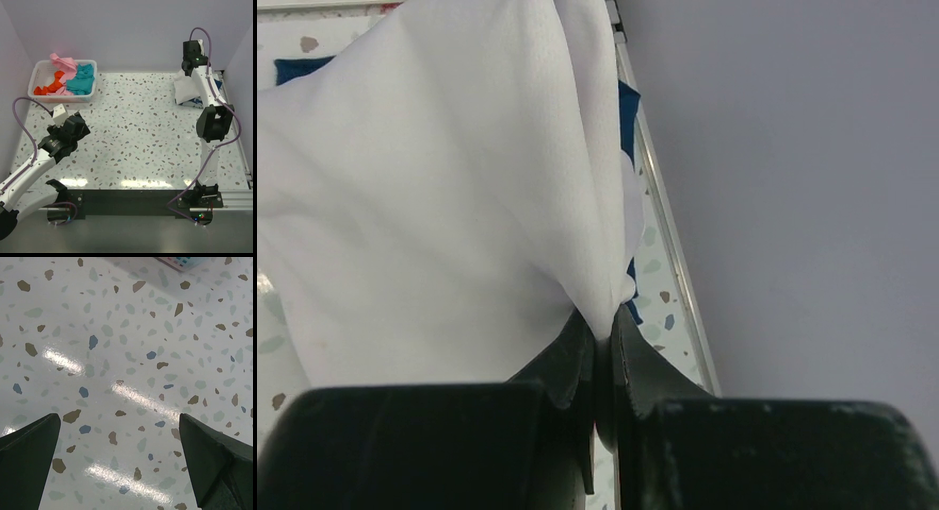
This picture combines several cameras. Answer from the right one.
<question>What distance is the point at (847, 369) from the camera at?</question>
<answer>35.8 centimeters</answer>
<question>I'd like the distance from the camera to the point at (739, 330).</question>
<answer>44.3 centimeters</answer>
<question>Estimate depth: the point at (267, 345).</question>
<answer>25.4 centimeters</answer>
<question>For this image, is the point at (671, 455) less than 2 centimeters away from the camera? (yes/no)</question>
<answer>No</answer>
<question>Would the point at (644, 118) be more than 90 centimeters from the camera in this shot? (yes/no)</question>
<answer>No</answer>
